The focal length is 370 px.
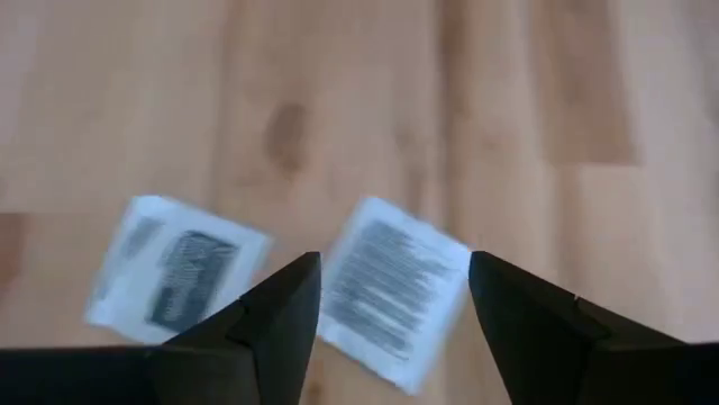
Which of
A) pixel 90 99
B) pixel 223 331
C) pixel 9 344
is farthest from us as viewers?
pixel 90 99

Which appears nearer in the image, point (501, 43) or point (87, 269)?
point (87, 269)

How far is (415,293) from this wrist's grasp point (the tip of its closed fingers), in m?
0.036

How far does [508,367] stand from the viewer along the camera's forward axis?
0.274 ft

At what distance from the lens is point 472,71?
16.6 centimetres

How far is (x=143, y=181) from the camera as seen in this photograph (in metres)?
0.148

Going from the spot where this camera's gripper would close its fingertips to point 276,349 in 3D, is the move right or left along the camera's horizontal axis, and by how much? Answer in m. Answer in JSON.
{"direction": "left", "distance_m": 0.028}

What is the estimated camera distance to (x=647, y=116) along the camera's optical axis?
0.533ft

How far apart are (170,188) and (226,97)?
46 millimetres

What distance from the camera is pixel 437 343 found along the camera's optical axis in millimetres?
136

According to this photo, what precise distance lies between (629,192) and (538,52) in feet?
0.247

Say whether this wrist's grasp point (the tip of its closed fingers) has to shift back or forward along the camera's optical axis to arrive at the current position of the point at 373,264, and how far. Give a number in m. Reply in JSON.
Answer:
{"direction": "forward", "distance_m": 0.033}

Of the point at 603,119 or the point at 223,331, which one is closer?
the point at 223,331

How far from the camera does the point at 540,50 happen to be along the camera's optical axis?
17.0 cm

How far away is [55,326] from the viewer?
13.3 cm

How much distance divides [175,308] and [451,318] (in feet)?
0.341

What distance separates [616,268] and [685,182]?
0.171 feet

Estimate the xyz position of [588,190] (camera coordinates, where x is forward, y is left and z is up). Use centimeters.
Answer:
(15.3, -9.4, 0.5)

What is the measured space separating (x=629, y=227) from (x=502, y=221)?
5.3cm

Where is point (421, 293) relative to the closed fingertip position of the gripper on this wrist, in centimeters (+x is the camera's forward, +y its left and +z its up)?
(3.1, -1.1, -1.7)

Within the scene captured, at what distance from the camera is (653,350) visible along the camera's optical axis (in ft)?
0.153

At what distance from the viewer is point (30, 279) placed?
13.7 centimetres

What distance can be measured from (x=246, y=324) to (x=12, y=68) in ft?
0.603

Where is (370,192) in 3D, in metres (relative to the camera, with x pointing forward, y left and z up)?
(0.150, -0.001, 0.004)

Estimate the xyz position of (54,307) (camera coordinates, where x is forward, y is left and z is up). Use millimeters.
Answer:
(134, 117, -40)

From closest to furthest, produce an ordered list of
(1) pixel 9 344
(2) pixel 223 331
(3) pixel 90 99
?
(2) pixel 223 331, (1) pixel 9 344, (3) pixel 90 99
